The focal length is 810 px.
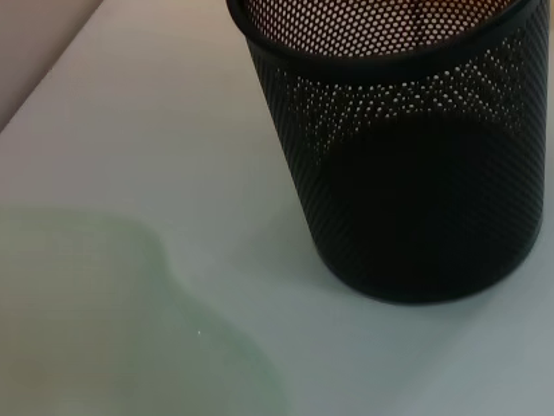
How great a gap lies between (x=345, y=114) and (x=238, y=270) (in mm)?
102

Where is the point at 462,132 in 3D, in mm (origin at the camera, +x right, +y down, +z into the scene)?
(46, -19, 205)

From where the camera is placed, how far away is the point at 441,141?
0.674 feet

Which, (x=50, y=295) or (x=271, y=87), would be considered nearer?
(x=271, y=87)

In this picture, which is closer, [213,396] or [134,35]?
[213,396]

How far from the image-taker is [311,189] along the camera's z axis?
0.782 feet

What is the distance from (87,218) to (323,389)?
0.088 m

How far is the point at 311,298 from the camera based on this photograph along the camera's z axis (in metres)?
0.271

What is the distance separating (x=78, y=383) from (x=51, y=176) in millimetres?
111

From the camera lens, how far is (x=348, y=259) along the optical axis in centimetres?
25.6

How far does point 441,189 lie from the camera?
22.0cm

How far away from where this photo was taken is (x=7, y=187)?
1.119 ft

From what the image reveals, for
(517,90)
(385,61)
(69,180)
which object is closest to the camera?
(385,61)

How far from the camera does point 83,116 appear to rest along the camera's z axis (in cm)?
36.0

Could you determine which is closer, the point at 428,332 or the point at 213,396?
the point at 213,396

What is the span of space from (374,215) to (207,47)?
6.61 inches

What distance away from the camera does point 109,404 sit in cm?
25.1

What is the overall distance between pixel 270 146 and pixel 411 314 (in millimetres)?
97

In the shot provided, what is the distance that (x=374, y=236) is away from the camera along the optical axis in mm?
239

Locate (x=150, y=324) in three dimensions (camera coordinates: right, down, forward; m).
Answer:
(-0.035, 0.033, 0.230)

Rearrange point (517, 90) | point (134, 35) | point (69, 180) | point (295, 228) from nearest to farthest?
point (517, 90) < point (295, 228) < point (69, 180) < point (134, 35)

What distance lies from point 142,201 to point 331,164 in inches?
4.73

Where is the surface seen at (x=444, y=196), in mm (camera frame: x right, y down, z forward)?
(46, -3, 222)
